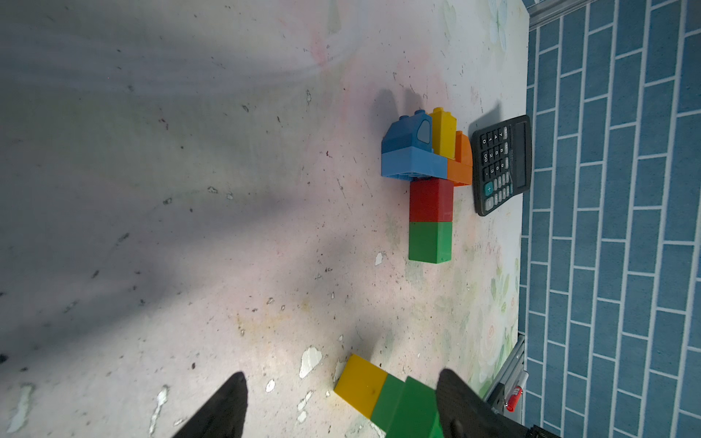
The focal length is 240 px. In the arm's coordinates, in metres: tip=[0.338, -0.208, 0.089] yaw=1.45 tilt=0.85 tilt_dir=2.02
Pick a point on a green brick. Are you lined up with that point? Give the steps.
Green brick: at (429, 234)
Going straight down, the gripper lands at: (256, 318)
Gap right in the picture ≈ 0.164 m
Gap up in the picture ≈ 0.042 m
Picture right, in the arm's axes = (cos(yaw), sin(yaw)) = (cos(1.45), sin(1.45)) = (0.121, 0.993)
Picture up, in the arm's axes = (-sin(yaw), cos(yaw)) = (-0.993, 0.121)
Move = gap right * picture right + gap up * picture up = 0.164 * (0.121, 0.993) + 0.042 * (-0.993, 0.121) = (-0.022, 0.168) m
Goal = tip + move = (0.338, -0.208) + (-0.022, 0.168) = (0.316, -0.040) m
Distance to move = sqrt((-0.022)^2 + 0.168^2) = 0.169 m
Lined up (within 0.02 m)? 0.169 >= 0.02, so no
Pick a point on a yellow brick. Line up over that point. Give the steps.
Yellow brick: at (359, 387)
Going straight down, the gripper lands at: (256, 318)
Gap right in the picture ≈ 0.069 m
Gap up in the picture ≈ -0.062 m
Picture right, in the arm's axes = (cos(yaw), sin(yaw)) = (cos(1.45), sin(1.45)) = (0.121, 0.993)
Picture up, in the arm's axes = (-sin(yaw), cos(yaw)) = (-0.993, 0.121)
Move = gap right * picture right + gap up * picture up = 0.069 * (0.121, 0.993) + (-0.062) * (-0.993, 0.121) = (0.070, 0.061) m
Goal = tip + move = (0.338, -0.208) + (0.070, 0.061) = (0.408, -0.147) m
Distance to move = sqrt(0.070^2 + 0.061^2) = 0.093 m
Lined up already (within 0.02 m)? 0.093 >= 0.02, so no
